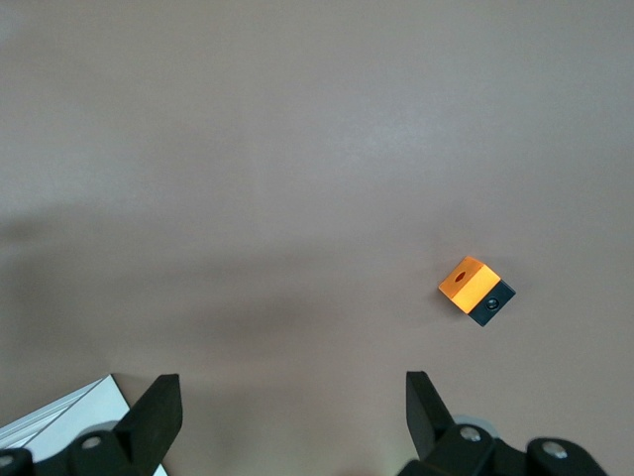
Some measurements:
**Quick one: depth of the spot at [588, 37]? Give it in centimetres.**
56.6

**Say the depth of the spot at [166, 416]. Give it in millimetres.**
136

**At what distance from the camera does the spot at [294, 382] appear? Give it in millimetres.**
663

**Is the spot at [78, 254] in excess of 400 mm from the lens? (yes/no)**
Yes.

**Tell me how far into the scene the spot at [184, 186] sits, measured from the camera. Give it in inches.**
24.5

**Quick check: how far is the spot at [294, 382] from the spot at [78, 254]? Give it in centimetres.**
42.8

